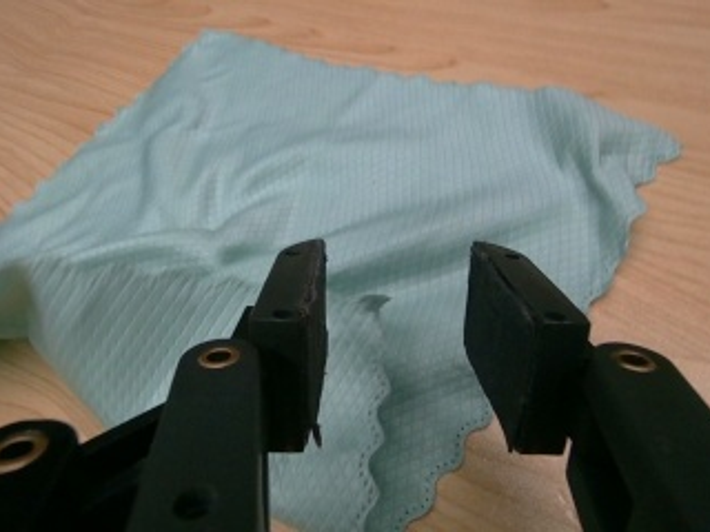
1. Estimate depth: point (613, 364). No need to be exact. Say it as you would aloud.
Three inches.
2. Which object, point (688, 178) or point (487, 262), has more distance to the camera?
Point (688, 178).
3. Which one's nearer, point (364, 211) or point (520, 311)?
Point (520, 311).
4. Estimate the distance that separates point (396, 415) and point (267, 109). No need to be exact. Say it as you would aloud.
Six inches.
5. How far from the camera would you say point (267, 109) is? No need to be exact. Say it as you would aloud.
Nine inches.
6. I want to know how far point (396, 415) is from the camera. No need to be exact. Say it as you would aloud.
Five inches.
